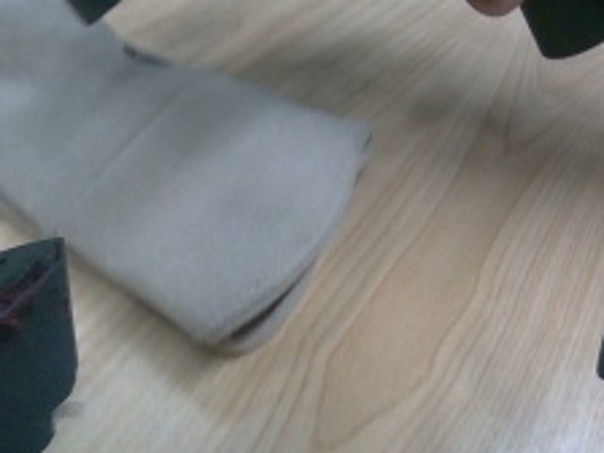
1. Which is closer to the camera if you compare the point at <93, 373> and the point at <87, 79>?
the point at <93, 373>
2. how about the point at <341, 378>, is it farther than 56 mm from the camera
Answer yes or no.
yes
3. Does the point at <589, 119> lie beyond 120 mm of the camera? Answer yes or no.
yes
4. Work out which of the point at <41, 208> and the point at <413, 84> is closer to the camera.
the point at <41, 208>
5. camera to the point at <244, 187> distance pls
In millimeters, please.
164 mm
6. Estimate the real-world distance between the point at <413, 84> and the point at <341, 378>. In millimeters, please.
137 mm
